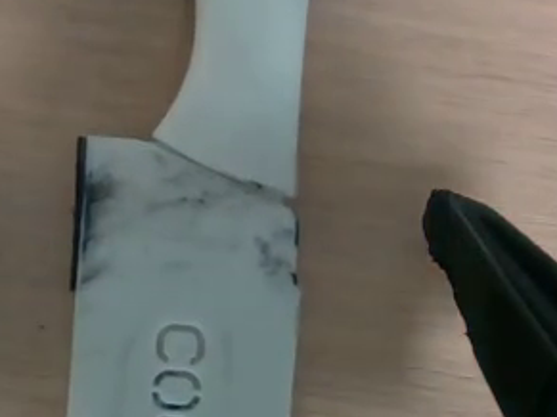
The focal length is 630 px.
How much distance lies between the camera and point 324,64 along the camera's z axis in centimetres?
13.5

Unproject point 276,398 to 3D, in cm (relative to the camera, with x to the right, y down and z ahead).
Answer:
(-0.1, 3.4, 11.3)

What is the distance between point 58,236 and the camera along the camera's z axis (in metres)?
0.118

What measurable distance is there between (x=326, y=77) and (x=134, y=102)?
0.040 meters

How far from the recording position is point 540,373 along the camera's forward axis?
93mm

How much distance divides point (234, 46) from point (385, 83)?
0.125 feet

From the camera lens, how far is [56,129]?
0.120 metres

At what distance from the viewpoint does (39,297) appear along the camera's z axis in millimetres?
115

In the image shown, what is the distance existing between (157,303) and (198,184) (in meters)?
0.022

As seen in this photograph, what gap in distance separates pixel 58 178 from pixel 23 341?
0.033 meters

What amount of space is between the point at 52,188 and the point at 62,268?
0.016m

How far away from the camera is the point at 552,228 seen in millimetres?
144

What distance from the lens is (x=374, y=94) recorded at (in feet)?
0.451

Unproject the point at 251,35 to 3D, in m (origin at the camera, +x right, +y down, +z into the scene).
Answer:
(-0.005, -0.031, 0.115)

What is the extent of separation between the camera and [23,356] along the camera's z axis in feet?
0.372

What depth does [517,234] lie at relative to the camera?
0.111 metres

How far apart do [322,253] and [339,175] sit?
1.7cm

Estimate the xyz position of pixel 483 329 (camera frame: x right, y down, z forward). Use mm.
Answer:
(32, 20, 109)
